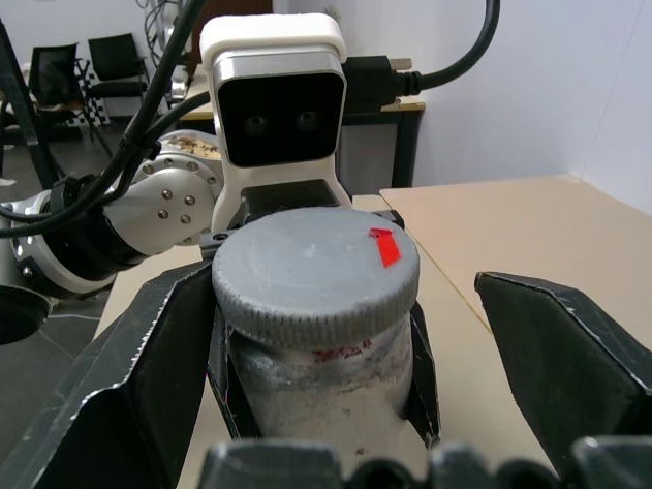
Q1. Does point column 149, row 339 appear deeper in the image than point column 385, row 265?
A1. Nope

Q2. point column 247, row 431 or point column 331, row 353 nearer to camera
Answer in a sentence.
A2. Point column 331, row 353 is closer to the camera.

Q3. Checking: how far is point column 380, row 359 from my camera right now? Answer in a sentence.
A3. I'd estimate 8 centimeters.

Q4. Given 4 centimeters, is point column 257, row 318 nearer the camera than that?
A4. Nope

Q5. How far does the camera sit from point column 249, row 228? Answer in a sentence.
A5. It's roughly 10 centimeters from the lens.

